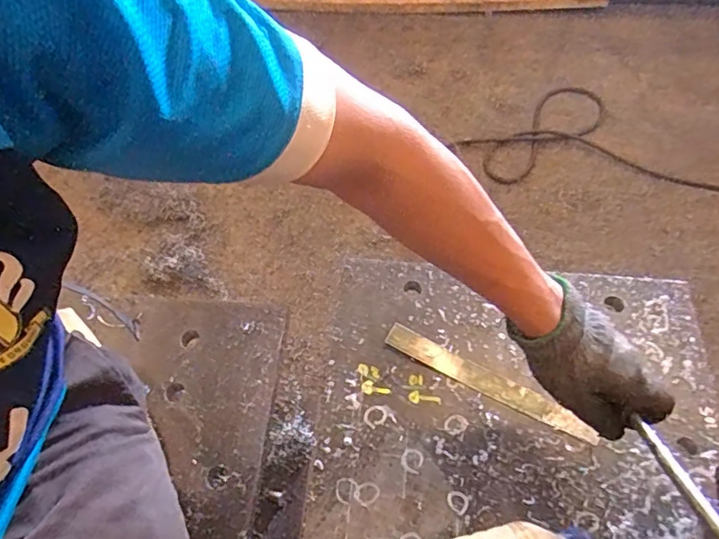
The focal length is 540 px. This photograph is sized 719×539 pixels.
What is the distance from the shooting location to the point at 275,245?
1.75 metres

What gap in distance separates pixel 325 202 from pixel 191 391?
1179mm

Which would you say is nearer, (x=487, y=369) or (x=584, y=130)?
(x=487, y=369)

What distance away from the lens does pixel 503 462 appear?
63.4 cm

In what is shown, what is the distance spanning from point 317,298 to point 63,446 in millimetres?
1271

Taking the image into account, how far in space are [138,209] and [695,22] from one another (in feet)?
7.54

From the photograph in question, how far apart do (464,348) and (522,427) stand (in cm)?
11.8

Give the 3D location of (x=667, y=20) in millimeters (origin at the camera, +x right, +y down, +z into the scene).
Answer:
(1240, -1006, 2207)

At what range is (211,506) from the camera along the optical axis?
1.984 feet

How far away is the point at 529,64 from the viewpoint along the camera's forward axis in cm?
214.3

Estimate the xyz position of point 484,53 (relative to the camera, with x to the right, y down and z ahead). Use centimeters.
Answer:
(51.2, -88.6, 222.2)

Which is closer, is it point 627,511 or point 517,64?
point 627,511

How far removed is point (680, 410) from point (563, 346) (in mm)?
314

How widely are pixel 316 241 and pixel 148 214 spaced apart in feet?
1.93

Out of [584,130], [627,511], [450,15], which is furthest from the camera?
[450,15]

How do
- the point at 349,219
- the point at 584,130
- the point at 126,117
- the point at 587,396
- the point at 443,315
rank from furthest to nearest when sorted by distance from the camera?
1. the point at 584,130
2. the point at 349,219
3. the point at 443,315
4. the point at 587,396
5. the point at 126,117

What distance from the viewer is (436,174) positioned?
0.36m

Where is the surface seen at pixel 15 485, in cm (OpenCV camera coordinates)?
(-22.4, 14.1, 34.4)

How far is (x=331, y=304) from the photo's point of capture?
5.325 feet

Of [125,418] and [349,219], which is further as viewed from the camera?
[349,219]

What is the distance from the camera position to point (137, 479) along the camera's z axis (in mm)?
384

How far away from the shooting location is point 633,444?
0.64 metres

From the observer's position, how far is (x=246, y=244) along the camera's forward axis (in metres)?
1.75
